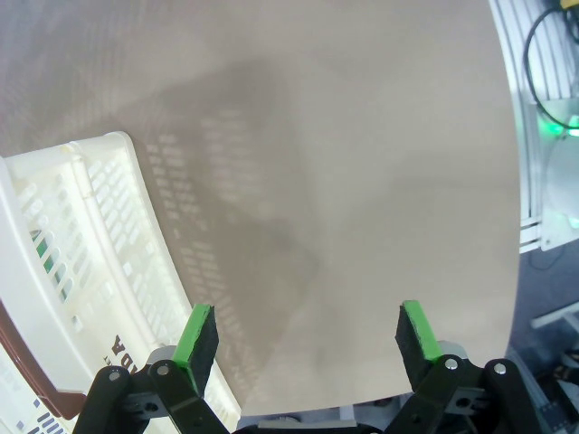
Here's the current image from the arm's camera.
What's the difference between how far point column 394, row 386 is and how far point column 483, row 184 is from the camera? Give it in millimetres. Point column 394, row 386 is farther by 85 millimeters.
What margin of depth does point column 303, row 110 have over the cream-white Shopping basket near column 80, row 235? Give it in millimetres. Estimated 71 millimeters.
Answer this for the image: point column 131, row 288 closer to the camera than point column 280, row 137? True or false? true
What depth would a depth sensor at the camera report for point column 346, row 105? Give it in millimetres. Depth: 265 millimeters.
